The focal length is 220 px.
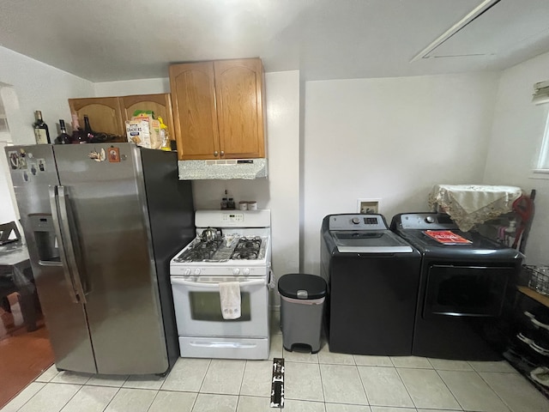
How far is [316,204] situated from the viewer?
2.43 m

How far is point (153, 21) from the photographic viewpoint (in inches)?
49.4

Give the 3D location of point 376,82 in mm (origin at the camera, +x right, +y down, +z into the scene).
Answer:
(1020, -1235, 2182)

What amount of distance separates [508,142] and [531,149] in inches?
8.3

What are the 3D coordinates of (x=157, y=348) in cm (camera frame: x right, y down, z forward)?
(-85, 104, 159)

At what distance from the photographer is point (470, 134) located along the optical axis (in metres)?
2.21

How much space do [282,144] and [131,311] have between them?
1.81m

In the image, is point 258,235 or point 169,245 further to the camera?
point 258,235

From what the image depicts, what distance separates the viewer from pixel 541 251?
1.76 meters

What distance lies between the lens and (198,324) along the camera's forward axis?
1.74m

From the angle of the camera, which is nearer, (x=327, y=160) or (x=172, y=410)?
(x=172, y=410)

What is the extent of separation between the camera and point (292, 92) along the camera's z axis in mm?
2000

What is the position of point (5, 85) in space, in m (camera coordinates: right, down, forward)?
(-1.91, -0.86, 1.54)

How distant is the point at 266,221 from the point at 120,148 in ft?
4.26

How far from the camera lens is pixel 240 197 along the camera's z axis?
2.25 meters

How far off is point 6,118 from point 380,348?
3345 mm

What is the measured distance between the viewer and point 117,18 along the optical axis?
1.22 metres

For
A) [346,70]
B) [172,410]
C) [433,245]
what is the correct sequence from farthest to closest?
[346,70], [433,245], [172,410]

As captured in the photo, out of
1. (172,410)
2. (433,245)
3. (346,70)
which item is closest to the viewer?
(172,410)

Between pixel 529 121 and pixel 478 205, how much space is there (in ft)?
2.84

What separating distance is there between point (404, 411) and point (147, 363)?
5.88 feet

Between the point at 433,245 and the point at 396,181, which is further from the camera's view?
the point at 396,181

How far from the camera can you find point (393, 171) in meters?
2.33
